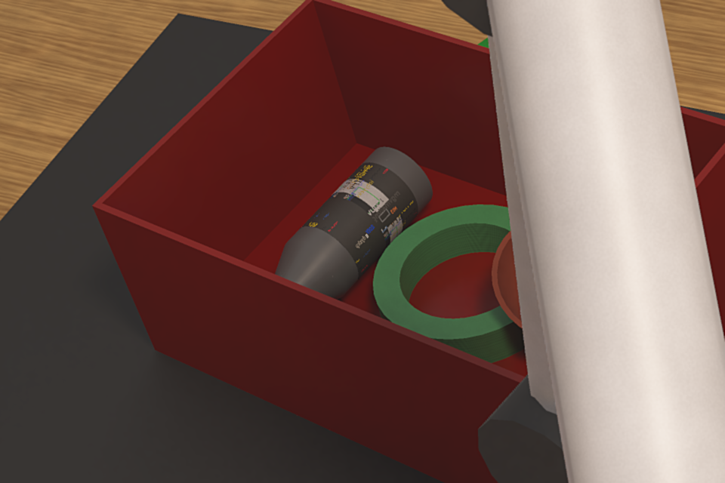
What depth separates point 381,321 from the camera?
104.4cm

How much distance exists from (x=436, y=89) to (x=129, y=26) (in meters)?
1.40

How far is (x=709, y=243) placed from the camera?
1.09m

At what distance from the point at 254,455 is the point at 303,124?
0.23 metres

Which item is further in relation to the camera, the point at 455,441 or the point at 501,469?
the point at 455,441

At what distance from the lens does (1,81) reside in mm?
2560

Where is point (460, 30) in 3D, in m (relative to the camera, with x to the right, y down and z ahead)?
(0.114, -0.246, 2.426)

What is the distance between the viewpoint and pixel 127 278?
1197mm

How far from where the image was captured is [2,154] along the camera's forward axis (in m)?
2.46

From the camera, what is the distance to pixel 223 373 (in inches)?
47.31

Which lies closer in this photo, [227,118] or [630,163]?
[630,163]

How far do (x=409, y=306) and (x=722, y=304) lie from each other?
0.18m

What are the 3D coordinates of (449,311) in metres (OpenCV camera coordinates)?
(0.050, 0.040, 1.204)

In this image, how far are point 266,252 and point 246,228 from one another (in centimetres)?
2.0

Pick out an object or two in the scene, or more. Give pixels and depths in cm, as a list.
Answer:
- bottle (356, 223): 121.4 cm

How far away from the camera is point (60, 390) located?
123.4 cm

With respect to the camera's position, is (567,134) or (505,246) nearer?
(567,134)

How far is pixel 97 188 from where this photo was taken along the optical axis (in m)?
1.36
